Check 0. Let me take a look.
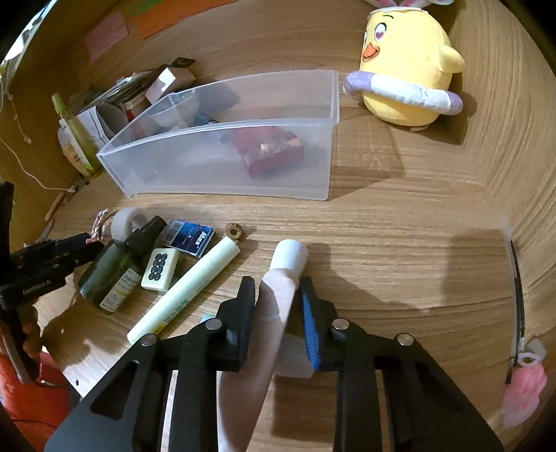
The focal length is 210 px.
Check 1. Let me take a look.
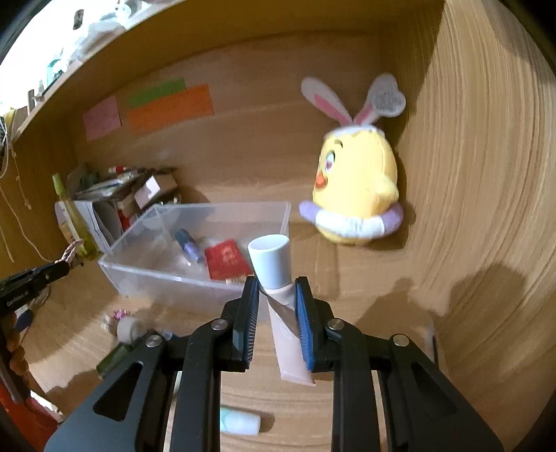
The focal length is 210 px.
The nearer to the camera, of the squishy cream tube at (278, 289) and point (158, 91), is the squishy cream tube at (278, 289).
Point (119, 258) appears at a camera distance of 10.5 inches.
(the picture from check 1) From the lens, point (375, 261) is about 11.5 inches away.
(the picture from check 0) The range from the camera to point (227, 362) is 2.5 inches.
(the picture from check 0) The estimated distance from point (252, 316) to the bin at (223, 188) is 5.1 inches.
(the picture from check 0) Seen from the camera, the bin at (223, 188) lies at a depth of 7.5 inches.
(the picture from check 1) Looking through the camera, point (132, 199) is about 15.1 inches away.
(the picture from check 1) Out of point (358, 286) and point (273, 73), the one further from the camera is point (273, 73).
